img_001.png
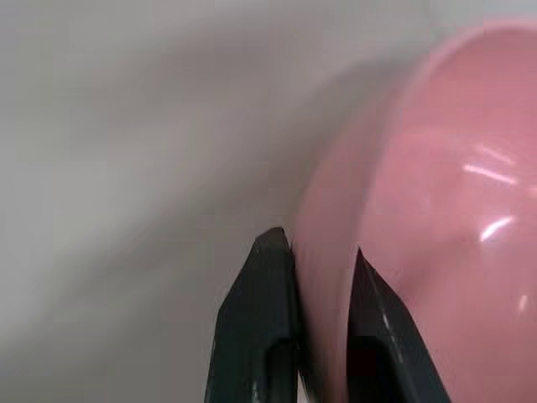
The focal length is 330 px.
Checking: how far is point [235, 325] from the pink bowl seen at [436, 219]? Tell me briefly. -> Approximately 107 mm.
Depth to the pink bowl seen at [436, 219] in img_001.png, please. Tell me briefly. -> I'd say 135 mm.
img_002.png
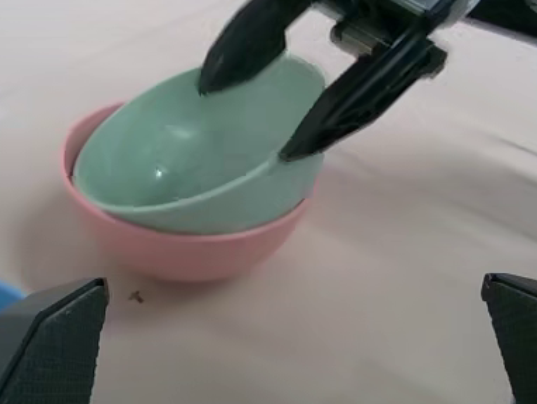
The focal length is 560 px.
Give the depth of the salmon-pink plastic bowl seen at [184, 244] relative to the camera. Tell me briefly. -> I'd say 244 mm.
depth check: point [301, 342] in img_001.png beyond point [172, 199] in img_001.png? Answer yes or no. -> No
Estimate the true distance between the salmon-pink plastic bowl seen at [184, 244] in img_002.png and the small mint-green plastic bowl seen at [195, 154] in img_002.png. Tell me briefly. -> Just about 87 mm.
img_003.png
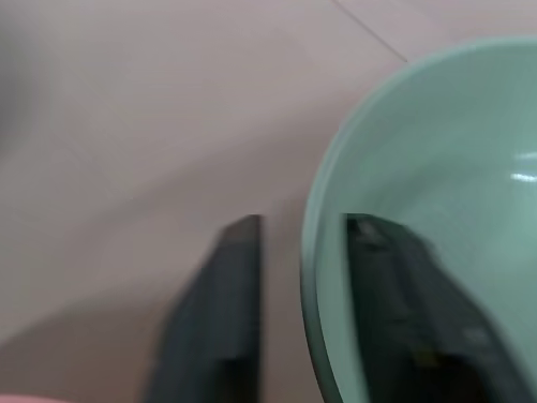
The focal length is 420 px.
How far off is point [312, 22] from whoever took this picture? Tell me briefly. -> Maybe 200 mm.
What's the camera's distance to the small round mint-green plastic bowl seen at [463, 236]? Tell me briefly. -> I'd say 134 mm.
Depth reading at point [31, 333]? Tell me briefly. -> 134 mm, roughly.
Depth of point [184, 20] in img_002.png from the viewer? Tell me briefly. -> About 590 mm from the camera.
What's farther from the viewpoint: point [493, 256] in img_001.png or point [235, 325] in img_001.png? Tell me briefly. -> Point [493, 256] in img_001.png is deeper.
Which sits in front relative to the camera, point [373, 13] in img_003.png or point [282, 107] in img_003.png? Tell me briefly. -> The nearer one is point [282, 107] in img_003.png.
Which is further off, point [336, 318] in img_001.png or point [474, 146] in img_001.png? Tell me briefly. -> Point [474, 146] in img_001.png.
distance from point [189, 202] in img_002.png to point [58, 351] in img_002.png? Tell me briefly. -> About 157 mm, straight-line.
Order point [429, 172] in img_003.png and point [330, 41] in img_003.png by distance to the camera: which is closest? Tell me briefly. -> Point [429, 172] in img_003.png sits closer.
